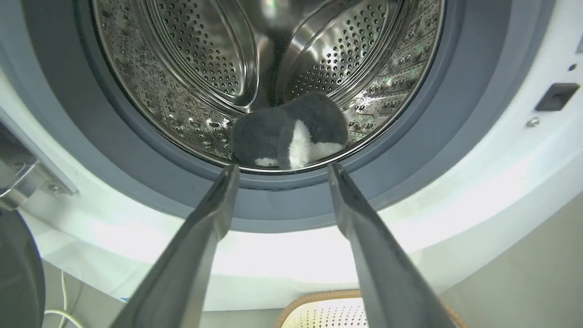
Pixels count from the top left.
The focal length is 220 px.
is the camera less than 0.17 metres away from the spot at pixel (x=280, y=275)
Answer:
no
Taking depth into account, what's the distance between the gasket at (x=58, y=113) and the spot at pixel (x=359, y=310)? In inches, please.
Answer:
~18.3 inches
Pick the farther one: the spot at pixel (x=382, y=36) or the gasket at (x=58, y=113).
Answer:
the spot at pixel (x=382, y=36)
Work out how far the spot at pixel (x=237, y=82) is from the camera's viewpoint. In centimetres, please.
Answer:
~51.9 centimetres
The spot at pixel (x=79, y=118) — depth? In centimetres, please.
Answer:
~16.3 centimetres
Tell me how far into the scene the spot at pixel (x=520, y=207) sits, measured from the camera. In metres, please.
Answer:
~0.203 metres
